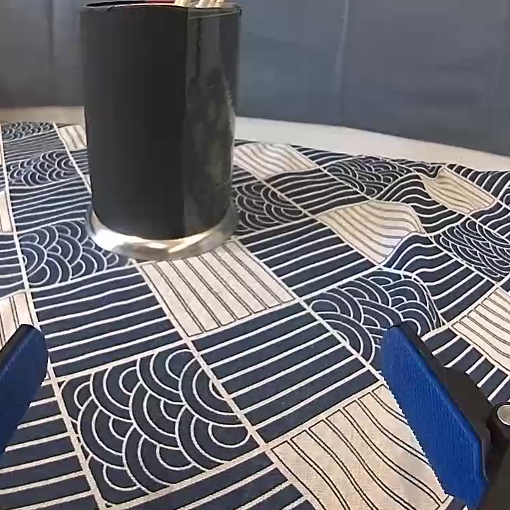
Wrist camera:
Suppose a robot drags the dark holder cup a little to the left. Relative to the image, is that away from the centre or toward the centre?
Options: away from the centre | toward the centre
away from the centre
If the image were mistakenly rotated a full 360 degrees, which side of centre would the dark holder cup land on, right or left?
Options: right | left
left
